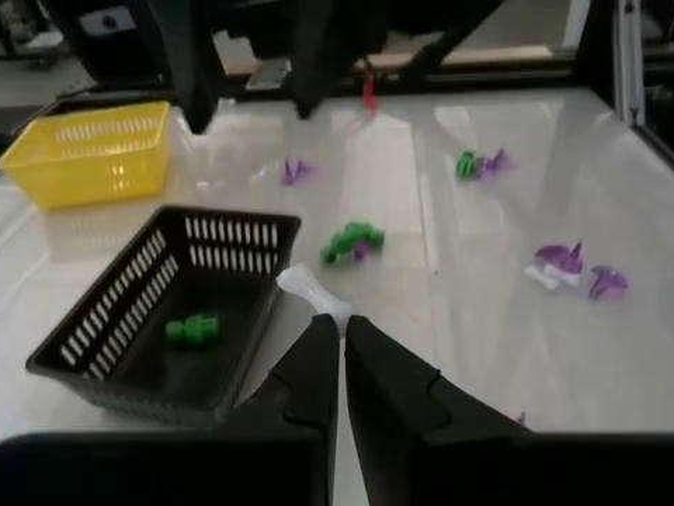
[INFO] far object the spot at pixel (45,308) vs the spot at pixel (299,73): the spot at pixel (45,308)
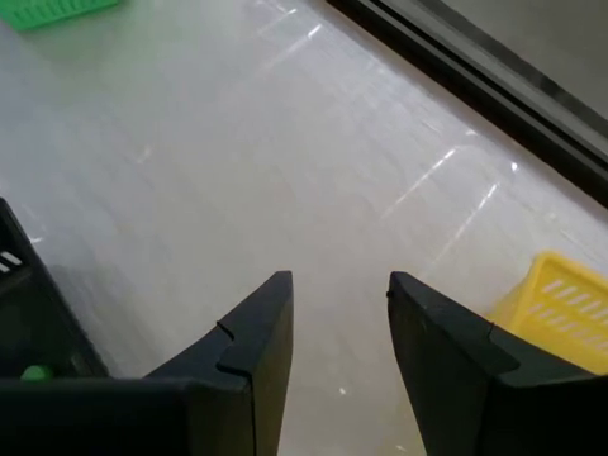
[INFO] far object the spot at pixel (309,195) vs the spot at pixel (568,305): the spot at pixel (309,195)
